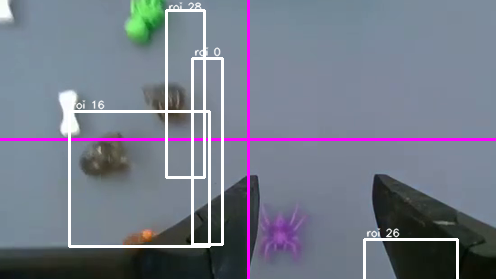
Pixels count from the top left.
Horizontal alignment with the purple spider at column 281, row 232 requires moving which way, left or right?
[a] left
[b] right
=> a
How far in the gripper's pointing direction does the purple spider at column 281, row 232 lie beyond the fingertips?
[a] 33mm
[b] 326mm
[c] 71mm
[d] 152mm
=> a
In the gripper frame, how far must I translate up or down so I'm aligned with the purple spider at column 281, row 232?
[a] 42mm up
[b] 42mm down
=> b
